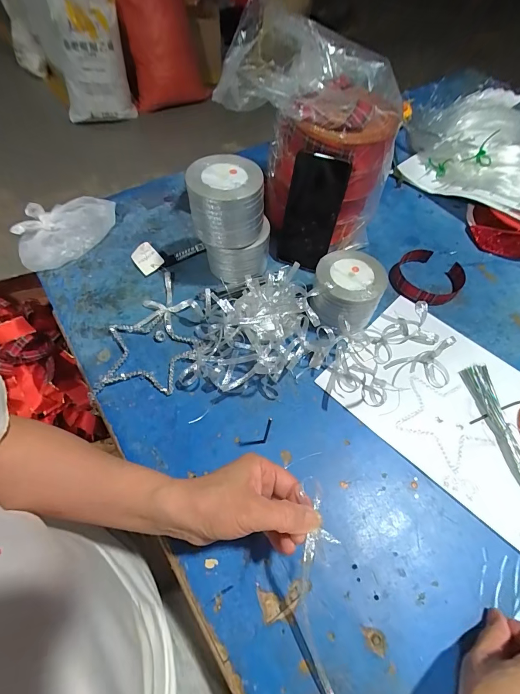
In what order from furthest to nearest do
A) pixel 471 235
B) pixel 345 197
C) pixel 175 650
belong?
pixel 471 235
pixel 345 197
pixel 175 650

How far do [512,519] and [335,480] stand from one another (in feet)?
0.625

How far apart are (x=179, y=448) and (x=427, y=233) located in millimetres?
543

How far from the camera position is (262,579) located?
1.127 ft

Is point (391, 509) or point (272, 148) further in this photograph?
point (272, 148)

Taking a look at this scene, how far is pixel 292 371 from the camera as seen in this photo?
451 millimetres

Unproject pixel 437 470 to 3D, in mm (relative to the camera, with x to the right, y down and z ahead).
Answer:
(205, 142, 398)

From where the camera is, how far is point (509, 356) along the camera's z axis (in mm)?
477

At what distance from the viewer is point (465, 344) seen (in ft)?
1.562

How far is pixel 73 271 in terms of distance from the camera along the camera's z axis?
545 mm

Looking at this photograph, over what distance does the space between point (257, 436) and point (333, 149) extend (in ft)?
1.233

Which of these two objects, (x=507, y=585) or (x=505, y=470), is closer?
(x=507, y=585)

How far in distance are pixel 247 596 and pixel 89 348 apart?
0.356 meters

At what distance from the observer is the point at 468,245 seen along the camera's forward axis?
1.936 feet

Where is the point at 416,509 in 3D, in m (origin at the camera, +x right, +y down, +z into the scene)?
(0.172, 0.178, 0.379)

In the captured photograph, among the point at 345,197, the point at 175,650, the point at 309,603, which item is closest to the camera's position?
the point at 309,603

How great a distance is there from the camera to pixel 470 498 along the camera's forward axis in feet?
1.255

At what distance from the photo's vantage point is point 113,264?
0.555 metres

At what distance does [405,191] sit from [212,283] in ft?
1.371

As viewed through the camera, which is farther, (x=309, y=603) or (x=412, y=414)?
(x=412, y=414)

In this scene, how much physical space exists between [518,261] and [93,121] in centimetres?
222.1

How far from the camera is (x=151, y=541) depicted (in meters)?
0.436

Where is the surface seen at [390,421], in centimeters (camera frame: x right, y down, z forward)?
(16.1, 9.3, 42.9)
